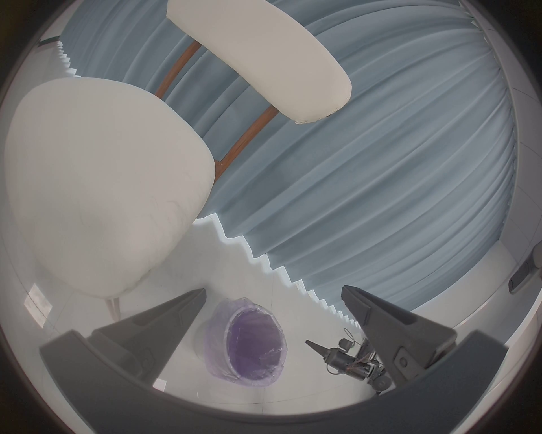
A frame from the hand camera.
1. What's the depth of the spot at column 173, row 276 in this frame?
1: 465 mm 2: 653 mm 3: 1288 mm 4: 917 mm
1
2. how far the spot at column 209, row 121 from the spot at column 373, row 176
1: 1200 mm 2: 689 mm
2
3. Need depth of the spot at column 271, row 156 from the camera.
1: 1038 mm 2: 578 mm
2
4. Is the camera more than 80 mm away from the spot at column 141, row 268?
1: Yes 2: No
1
